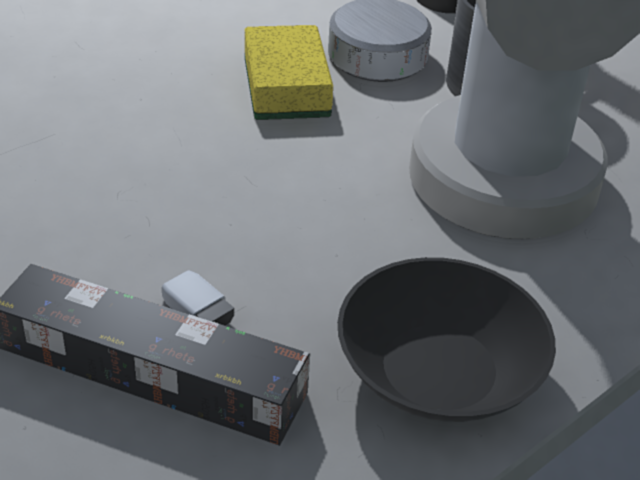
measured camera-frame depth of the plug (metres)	0.65
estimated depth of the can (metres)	0.85
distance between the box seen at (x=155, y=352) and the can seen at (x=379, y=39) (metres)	0.37
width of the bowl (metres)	0.12
